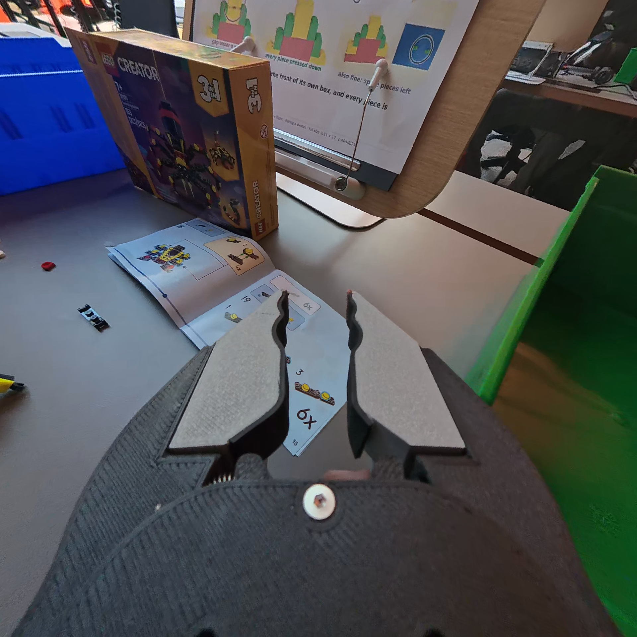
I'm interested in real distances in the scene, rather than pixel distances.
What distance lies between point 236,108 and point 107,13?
17.824ft

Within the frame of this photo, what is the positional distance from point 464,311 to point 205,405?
0.244m

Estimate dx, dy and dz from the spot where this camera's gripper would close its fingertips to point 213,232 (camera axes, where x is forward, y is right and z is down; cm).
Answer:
(12.7, -10.9, -7.6)

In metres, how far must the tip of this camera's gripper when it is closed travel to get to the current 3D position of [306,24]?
0.257

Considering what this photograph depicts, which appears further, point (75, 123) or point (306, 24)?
point (75, 123)

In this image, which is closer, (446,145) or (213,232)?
(446,145)

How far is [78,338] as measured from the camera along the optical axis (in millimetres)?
201

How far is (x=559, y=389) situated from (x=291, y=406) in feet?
0.664

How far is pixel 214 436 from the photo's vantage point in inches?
2.57

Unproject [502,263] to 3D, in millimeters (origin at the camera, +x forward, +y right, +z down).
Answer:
(296, 204, -61)

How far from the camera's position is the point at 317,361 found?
20.3 cm

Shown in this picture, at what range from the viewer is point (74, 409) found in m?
0.169

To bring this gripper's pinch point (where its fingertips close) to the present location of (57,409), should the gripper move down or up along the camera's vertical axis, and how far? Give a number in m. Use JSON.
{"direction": "down", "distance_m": 0.072}

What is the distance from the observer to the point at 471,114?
0.196m

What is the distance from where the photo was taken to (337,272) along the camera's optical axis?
0.884ft

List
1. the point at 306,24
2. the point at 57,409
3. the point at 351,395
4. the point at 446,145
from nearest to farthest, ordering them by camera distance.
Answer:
the point at 351,395 < the point at 57,409 < the point at 446,145 < the point at 306,24

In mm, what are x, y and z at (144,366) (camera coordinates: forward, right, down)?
(191, -125, 34)

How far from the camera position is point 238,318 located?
0.218 metres

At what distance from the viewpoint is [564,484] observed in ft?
0.532

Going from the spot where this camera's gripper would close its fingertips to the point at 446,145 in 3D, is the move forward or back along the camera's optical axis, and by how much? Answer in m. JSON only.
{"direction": "forward", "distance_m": 0.055}

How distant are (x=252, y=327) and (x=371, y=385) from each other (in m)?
0.050

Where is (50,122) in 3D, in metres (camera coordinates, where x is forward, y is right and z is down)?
(0.293, -0.294, -0.215)

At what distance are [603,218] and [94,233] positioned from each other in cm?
48.4

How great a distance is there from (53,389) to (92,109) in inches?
12.90

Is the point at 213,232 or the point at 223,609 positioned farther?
the point at 213,232

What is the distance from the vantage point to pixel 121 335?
8.11 inches

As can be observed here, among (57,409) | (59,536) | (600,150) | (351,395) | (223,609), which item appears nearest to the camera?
(223,609)
